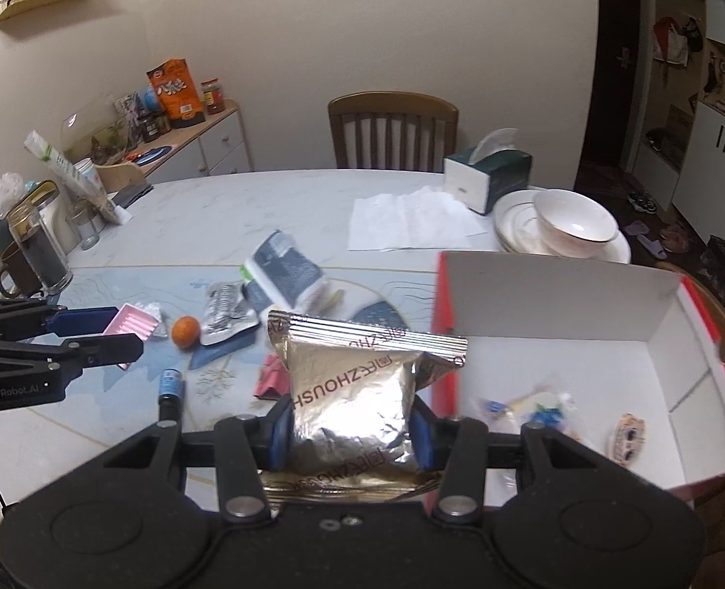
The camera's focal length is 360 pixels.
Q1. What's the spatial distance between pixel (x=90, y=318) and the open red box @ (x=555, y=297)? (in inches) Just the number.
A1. 15.6

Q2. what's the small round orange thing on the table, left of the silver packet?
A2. looks like a small orange fruit

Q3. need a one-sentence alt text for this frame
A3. A robot gripper holds a shiny foil packet over a cluttered dining table beside an open box.

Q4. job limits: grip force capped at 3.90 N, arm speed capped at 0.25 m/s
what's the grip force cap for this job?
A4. 3.90 N

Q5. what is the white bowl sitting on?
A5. a stack of white plates

